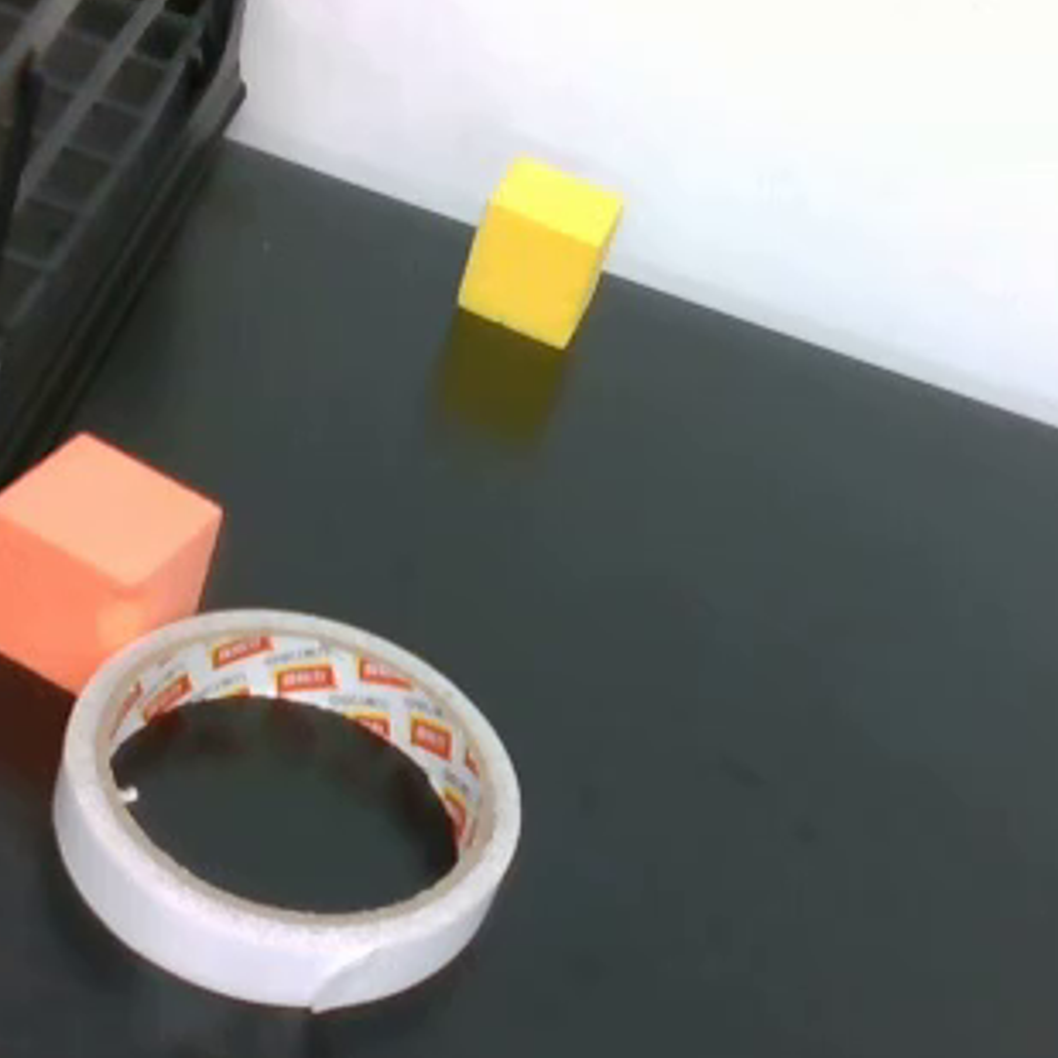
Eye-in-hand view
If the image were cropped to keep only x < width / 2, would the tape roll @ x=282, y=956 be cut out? no
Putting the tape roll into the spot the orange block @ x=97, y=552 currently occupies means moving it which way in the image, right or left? left
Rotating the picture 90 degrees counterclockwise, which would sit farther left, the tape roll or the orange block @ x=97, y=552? the orange block
